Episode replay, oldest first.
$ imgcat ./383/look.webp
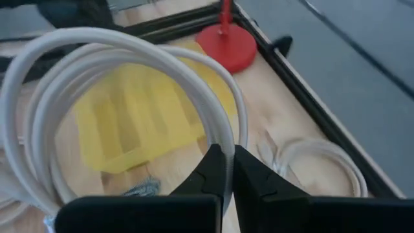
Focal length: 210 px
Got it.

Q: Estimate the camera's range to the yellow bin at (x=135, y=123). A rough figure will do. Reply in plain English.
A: The yellow bin at (x=135, y=123) sits about 16 inches away.
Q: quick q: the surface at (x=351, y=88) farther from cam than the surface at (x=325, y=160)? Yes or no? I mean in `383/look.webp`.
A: yes
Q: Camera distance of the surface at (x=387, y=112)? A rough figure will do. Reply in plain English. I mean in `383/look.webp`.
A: I'd say 57 inches.
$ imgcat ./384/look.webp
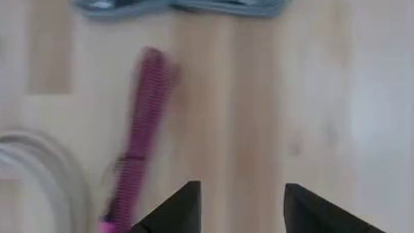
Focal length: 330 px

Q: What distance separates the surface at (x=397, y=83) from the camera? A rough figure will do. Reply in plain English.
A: Around 9 inches.
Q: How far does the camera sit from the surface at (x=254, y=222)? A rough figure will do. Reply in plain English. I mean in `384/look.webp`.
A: I'd say 10 inches.
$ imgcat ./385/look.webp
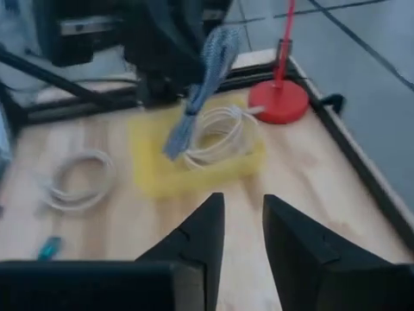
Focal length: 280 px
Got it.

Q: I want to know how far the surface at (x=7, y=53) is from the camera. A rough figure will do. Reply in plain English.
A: Roughly 23 inches.
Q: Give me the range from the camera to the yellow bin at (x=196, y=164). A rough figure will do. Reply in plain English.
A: 22 inches from the camera.
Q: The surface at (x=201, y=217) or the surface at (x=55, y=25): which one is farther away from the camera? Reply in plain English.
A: That would be the surface at (x=55, y=25).
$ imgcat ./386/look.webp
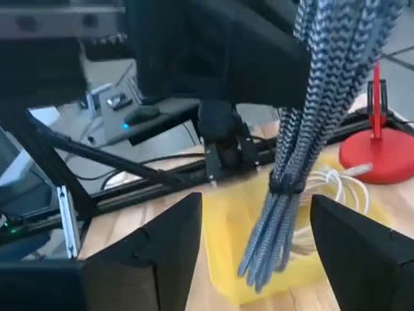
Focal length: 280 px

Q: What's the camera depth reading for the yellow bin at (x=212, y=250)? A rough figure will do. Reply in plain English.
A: It's 20 inches away.
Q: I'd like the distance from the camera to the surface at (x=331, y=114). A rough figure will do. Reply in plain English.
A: Around 3 inches.
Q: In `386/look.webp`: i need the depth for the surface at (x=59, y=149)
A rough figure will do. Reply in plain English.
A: The depth is 23 inches.
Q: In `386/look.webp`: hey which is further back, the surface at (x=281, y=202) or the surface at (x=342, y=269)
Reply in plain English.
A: The surface at (x=281, y=202) is further away.
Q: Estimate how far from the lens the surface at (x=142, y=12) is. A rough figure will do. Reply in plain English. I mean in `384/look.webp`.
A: It's about 11 inches away.
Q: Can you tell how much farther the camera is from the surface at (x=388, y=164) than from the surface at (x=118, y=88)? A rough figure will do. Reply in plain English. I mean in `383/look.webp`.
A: About 32 inches.
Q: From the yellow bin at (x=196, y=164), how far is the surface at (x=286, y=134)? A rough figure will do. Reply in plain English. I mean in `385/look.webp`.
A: About 9 inches.
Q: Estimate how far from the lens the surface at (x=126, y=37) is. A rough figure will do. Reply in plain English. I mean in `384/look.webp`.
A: Looks like 11 inches.
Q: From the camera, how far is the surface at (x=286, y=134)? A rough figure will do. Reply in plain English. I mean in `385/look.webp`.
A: Around 25 inches.
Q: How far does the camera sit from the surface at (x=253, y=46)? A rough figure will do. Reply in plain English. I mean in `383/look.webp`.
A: The camera is 19 inches from the surface at (x=253, y=46).
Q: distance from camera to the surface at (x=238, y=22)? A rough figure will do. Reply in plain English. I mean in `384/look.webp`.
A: The camera is 10 inches from the surface at (x=238, y=22).
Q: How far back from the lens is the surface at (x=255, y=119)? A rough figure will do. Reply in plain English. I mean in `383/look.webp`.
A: Estimated at 16 inches.
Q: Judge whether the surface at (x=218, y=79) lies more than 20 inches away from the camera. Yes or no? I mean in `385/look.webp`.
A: no
